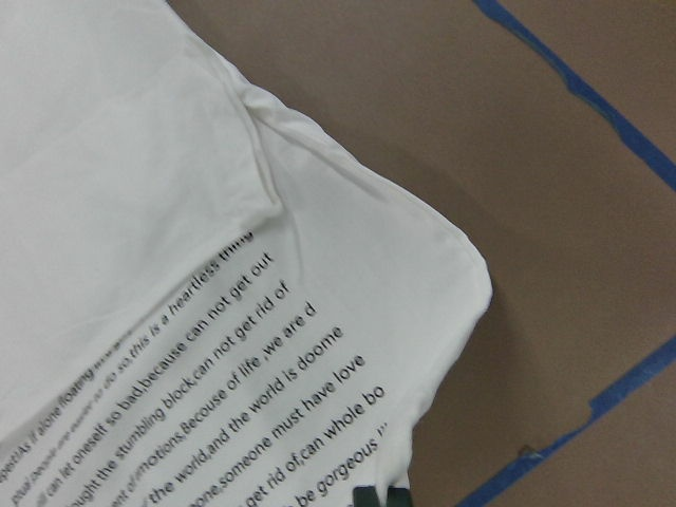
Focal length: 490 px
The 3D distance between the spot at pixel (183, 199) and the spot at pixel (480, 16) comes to 228 mm.
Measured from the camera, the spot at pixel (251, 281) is 334 mm away.
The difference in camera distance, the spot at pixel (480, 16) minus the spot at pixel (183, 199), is -49 mm.
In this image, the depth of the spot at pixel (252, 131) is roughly 329 mm.
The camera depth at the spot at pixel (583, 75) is 281 mm.
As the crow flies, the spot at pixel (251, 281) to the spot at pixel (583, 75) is 240 mm.
